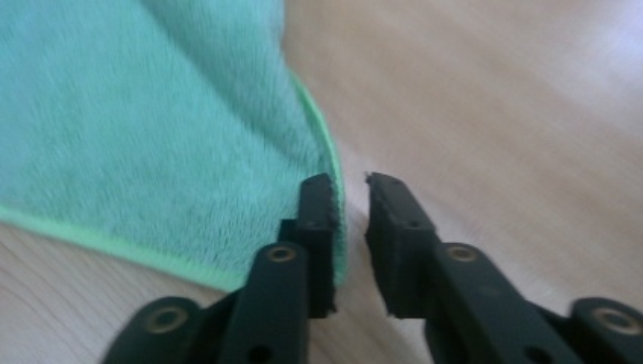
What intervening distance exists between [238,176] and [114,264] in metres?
0.058

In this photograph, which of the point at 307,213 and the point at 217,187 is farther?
the point at 217,187

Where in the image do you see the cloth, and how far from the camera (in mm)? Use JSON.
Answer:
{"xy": [153, 128], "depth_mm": 131}

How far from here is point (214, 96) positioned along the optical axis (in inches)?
5.44

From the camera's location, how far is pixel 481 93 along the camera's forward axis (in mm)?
144

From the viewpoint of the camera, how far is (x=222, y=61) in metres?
0.138

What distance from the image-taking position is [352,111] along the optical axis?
0.470 feet

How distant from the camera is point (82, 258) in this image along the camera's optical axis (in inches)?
4.88

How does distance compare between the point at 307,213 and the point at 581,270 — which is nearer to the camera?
the point at 307,213

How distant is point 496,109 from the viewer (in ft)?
0.463

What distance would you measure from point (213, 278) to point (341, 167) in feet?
0.195

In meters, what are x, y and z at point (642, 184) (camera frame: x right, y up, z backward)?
(0.124, -0.001, -0.126)

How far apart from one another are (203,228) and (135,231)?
0.90 inches

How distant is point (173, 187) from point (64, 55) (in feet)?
0.315

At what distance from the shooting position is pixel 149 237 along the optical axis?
108 millimetres

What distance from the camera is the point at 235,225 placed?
10.8 cm

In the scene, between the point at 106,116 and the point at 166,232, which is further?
the point at 106,116

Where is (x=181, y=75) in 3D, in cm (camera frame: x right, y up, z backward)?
(-6.2, 4.7, -14.5)
